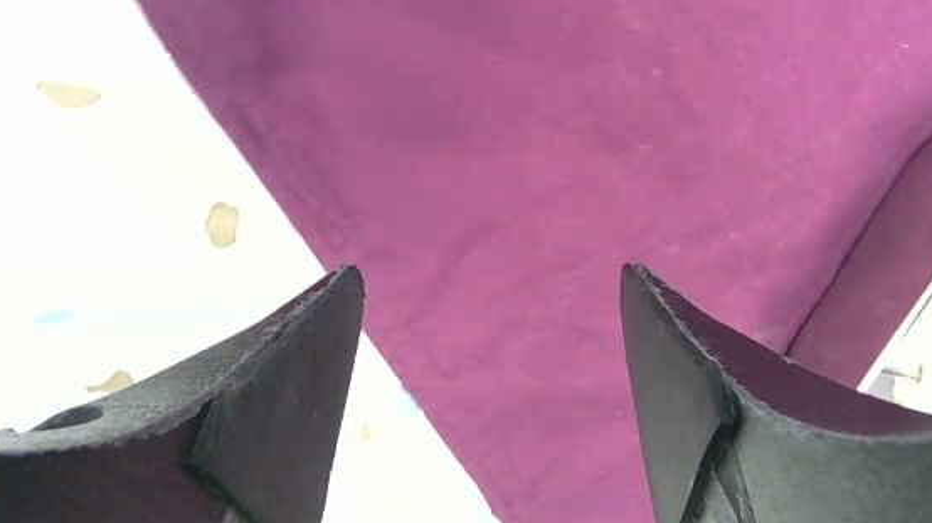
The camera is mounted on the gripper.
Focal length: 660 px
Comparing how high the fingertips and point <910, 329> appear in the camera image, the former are higher.
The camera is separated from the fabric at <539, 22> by 21.1 centimeters.
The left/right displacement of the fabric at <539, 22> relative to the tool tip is 1.2 centimeters to the right.
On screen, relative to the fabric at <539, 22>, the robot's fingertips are lower.
